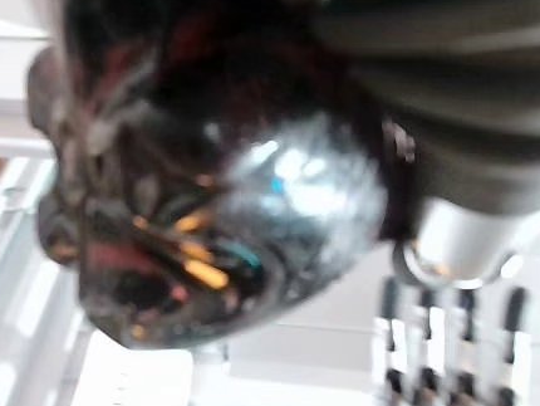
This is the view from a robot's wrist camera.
**How far away from the viewer does pixel (107, 186) sit?
1) 6 cm
2) 3 cm**
1

**Find the depth of pixel (192, 338).
1) 2 cm
2) 3 cm
3) 7 cm**
3

**need distance pixel (335, 126) to pixel (107, 186)
1) 6 cm
2) 4 cm**
2

